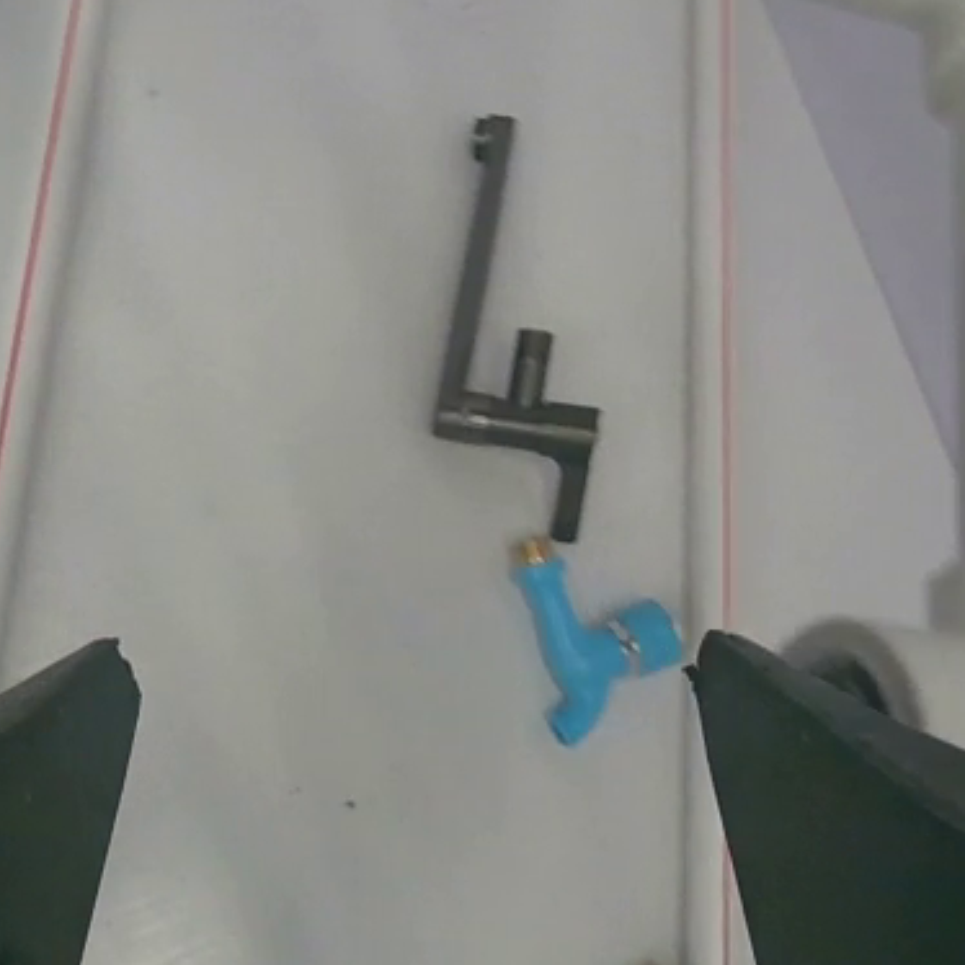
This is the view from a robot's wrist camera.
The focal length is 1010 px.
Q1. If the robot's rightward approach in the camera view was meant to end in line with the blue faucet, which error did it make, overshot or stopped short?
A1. Stopped short

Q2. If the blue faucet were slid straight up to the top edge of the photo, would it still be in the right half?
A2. Yes

